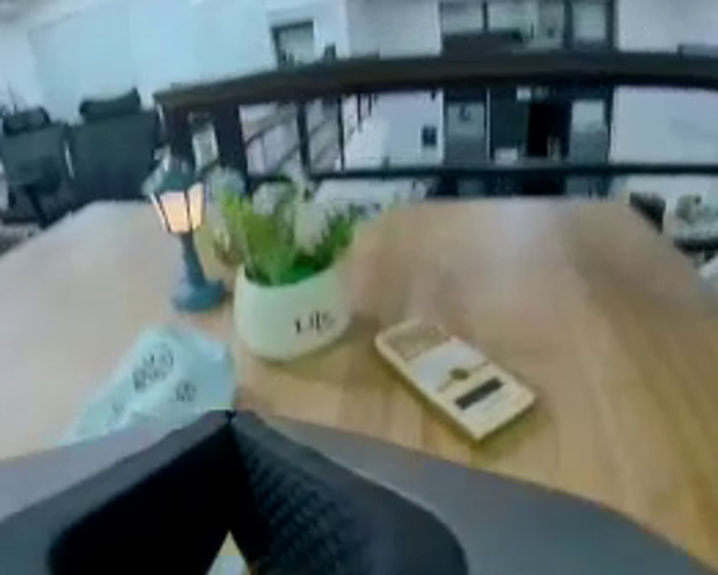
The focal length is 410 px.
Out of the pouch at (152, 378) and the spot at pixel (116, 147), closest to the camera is the pouch at (152, 378).
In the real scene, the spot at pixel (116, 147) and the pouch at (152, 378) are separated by 176.2cm, point to point.
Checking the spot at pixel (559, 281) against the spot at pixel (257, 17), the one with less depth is the spot at pixel (559, 281).
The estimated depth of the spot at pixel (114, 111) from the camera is 162.7cm.
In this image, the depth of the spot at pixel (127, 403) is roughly 32.9cm.
